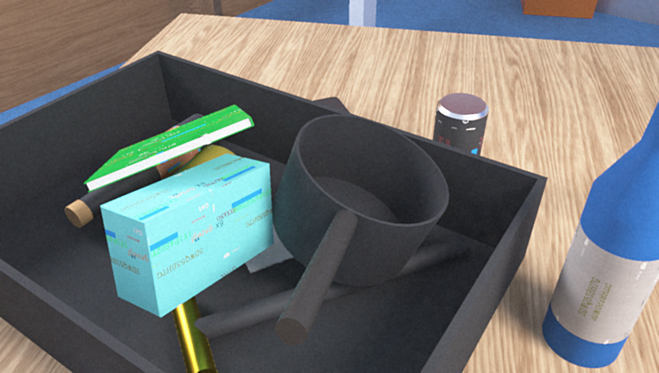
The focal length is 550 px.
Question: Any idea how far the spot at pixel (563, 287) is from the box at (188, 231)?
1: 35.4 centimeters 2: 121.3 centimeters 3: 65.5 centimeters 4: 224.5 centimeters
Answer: 1: 35.4 centimeters

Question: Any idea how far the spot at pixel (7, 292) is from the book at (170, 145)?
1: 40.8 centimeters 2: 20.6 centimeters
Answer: 2: 20.6 centimeters

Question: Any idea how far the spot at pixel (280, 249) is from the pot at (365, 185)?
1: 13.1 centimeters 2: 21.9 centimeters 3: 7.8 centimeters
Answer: 1: 13.1 centimeters

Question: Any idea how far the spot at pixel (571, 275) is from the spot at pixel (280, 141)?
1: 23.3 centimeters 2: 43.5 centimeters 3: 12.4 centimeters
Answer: 2: 43.5 centimeters

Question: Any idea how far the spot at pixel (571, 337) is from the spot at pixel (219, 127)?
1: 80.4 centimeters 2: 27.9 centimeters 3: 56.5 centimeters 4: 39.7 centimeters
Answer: 4: 39.7 centimeters

